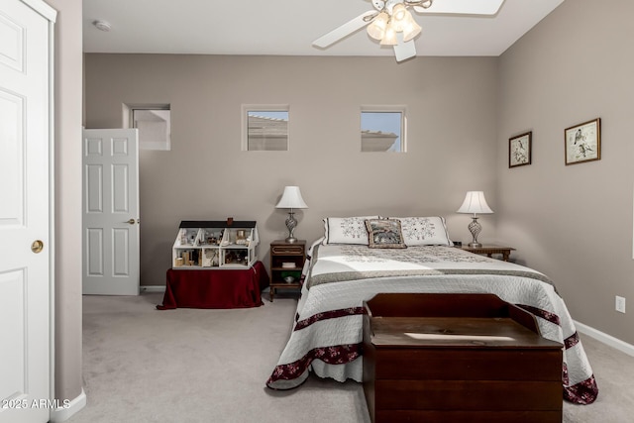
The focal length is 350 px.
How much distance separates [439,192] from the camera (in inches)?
167

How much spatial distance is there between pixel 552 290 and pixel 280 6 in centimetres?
309

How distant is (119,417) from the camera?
174cm

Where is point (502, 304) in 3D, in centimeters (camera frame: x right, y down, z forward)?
(105, 52, 197)

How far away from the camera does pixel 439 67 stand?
423cm

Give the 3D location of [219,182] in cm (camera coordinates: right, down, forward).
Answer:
(-118, -35, 423)

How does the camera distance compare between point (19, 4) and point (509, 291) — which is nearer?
point (19, 4)

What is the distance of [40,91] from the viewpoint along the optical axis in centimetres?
158

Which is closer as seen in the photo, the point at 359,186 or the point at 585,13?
the point at 585,13

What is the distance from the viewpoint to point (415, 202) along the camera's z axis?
4.25m

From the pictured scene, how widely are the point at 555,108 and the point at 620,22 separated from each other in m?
0.81

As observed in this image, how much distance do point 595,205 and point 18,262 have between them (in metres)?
3.73

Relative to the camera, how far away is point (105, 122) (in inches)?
166

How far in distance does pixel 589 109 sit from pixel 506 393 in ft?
8.29

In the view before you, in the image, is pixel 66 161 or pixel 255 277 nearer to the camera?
pixel 66 161

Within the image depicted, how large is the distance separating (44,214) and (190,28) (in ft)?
9.02

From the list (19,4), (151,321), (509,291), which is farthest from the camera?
(151,321)

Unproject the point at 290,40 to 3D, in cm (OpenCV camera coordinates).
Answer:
(-29, -187, 381)

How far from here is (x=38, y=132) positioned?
1568mm

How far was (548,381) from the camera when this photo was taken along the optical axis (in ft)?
4.92

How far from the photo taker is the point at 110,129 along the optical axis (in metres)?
4.05

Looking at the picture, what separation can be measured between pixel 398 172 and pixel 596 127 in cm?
194

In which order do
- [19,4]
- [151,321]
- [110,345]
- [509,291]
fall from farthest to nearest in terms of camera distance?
1. [151,321]
2. [110,345]
3. [509,291]
4. [19,4]
